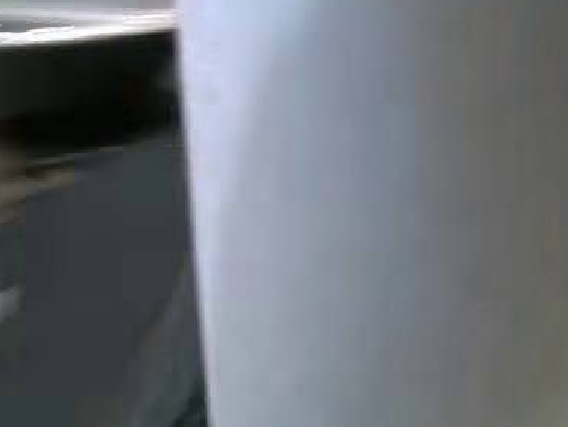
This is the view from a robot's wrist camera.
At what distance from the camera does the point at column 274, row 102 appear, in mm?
48mm
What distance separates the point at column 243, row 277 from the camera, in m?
0.057m
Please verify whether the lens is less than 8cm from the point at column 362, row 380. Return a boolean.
true
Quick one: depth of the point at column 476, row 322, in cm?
5.4cm
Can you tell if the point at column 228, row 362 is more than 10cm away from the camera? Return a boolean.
false
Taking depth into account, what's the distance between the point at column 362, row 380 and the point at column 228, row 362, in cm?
1.3cm
